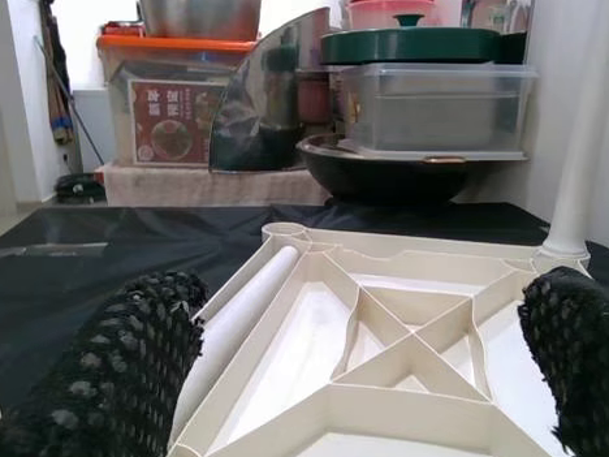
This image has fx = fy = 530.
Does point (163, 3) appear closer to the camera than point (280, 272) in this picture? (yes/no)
No
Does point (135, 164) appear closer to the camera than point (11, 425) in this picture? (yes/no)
No
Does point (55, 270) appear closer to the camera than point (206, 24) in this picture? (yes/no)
Yes
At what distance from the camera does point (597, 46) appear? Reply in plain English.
Around 50 cm.
